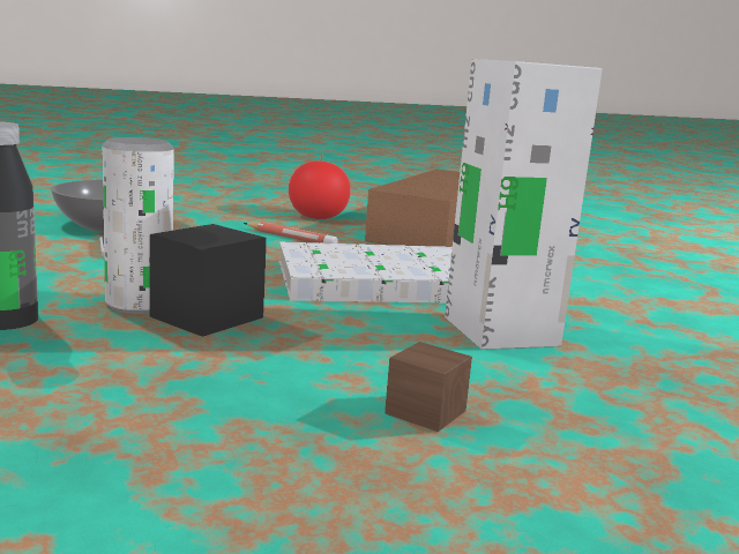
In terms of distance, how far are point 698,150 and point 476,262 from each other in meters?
2.157

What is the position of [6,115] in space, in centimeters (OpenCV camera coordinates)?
(-91.4, -40.5, 197.8)

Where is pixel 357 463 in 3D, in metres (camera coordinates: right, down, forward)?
(-0.006, 0.100, 0.421)

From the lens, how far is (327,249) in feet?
2.581

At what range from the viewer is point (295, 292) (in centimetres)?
68.6

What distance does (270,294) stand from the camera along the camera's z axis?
2.292 feet

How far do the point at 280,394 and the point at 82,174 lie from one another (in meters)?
0.859

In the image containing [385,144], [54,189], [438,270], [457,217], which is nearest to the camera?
[457,217]

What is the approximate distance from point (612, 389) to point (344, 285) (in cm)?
25.0

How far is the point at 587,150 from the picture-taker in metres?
0.581

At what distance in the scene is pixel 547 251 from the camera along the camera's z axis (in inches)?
23.42

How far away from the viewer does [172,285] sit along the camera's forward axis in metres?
0.595

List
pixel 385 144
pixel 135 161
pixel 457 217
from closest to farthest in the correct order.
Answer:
pixel 135 161, pixel 457 217, pixel 385 144

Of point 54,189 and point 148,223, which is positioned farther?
point 54,189

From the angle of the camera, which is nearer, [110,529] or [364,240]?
[110,529]

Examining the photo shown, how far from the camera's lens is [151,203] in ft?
1.973

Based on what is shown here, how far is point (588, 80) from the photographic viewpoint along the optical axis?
0.565 meters

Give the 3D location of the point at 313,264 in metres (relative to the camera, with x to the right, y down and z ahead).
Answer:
(-0.052, -0.011, 0.727)

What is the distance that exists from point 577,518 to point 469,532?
2.30 inches

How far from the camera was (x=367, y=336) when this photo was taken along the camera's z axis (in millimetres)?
613

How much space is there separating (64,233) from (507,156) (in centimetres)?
52.4

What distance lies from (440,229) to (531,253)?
11.83 inches
